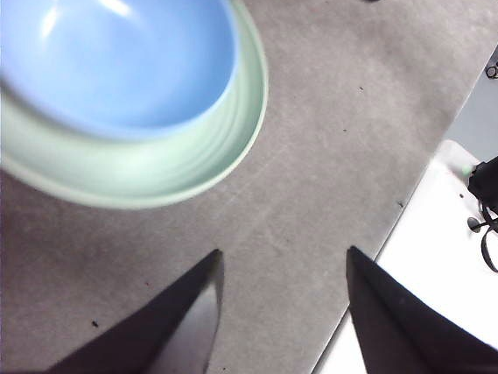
Which way is the green plate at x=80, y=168 from the fingertips, left or right, and how far? Answer in a sentence.
The sideways correction needed to align the end effector with the green plate is 13.1 cm left.
Determine the lateral and vertical displacement of the end effector required to align it with the blue bowl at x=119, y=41 in the gripper's own frame. Answer in a sentence.
Getting the TCP in line with the blue bowl takes 11.3 cm left and 5.4 cm up.
Along the approach direction, how far is the blue bowl past the fingertips? Answer in a sentence.
Along the gripper's pointing direction, the blue bowl lies ahead of the fingertips by 17.6 cm.
The green plate: how far in front of the fingers, along the direction the hand points? Answer in a sentence.
Depth-wise, along the approach, the green plate lies in front of the fingers by 13.0 cm.
